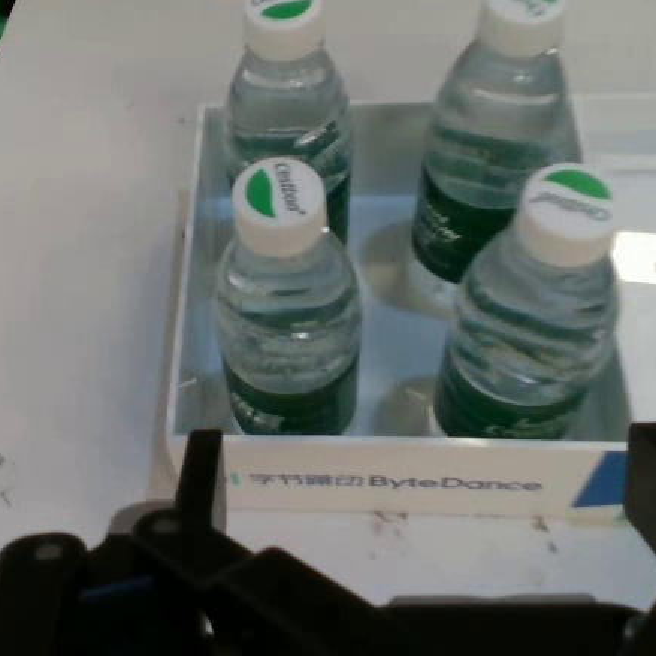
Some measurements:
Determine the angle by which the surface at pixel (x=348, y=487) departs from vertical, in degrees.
0
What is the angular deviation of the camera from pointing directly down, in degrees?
31
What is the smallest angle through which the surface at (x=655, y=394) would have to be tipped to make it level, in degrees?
4
